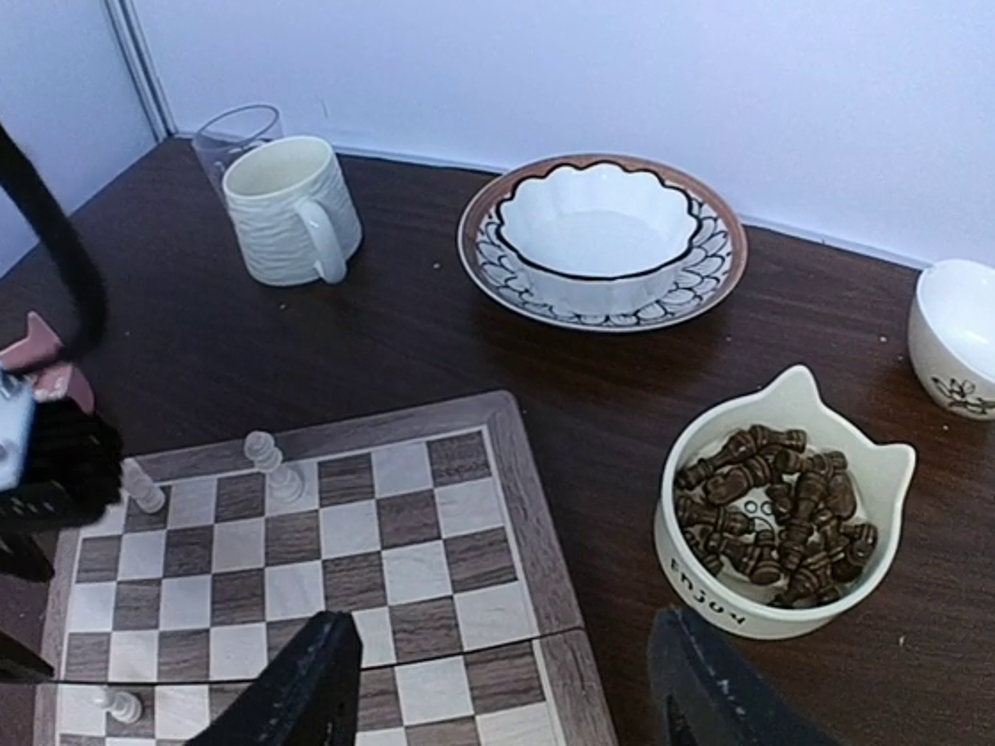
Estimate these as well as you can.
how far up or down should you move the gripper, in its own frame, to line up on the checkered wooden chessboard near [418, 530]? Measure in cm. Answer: The up/down move of the end effector in its own frame that lines it up with the checkered wooden chessboard near [418, 530] is 12.0 centimetres down.
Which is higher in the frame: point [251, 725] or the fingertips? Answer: The fingertips are higher in the frame.
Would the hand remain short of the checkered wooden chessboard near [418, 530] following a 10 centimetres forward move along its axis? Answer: Yes
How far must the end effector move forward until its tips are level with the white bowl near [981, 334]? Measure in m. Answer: Around 0.234 metres forward.
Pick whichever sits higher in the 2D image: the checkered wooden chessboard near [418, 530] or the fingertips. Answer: In the 2D image, the checkered wooden chessboard near [418, 530] appears higher than the fingertips.
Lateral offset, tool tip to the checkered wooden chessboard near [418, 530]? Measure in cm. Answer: 4.0 centimetres to the left to line up with the checkered wooden chessboard near [418, 530].
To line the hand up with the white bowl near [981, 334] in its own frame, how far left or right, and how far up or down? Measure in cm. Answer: The alignment correction needed for the white bowl near [981, 334] in the gripper's own frame is 33.8 centimetres to the right and 5.3 centimetres down.
